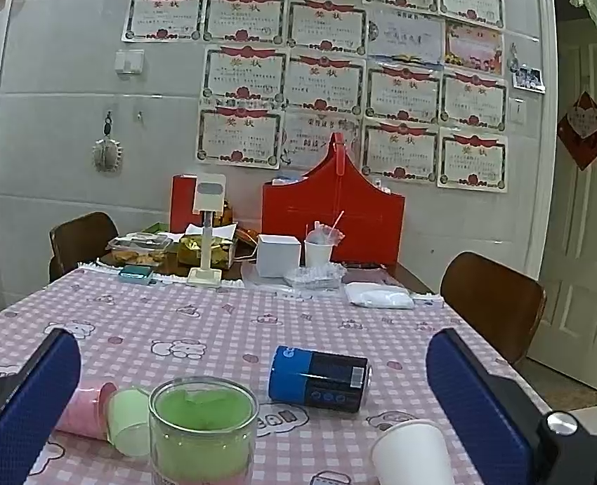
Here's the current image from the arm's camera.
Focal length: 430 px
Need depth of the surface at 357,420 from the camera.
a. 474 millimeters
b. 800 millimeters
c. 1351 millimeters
a. 474 millimeters
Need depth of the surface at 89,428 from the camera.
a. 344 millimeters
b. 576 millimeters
a. 344 millimeters
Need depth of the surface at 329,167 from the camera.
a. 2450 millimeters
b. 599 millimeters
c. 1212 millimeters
c. 1212 millimeters
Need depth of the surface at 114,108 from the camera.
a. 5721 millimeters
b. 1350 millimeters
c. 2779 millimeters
b. 1350 millimeters
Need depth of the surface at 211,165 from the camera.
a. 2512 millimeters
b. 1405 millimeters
b. 1405 millimeters
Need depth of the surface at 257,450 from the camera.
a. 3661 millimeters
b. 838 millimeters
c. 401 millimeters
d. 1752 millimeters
c. 401 millimeters
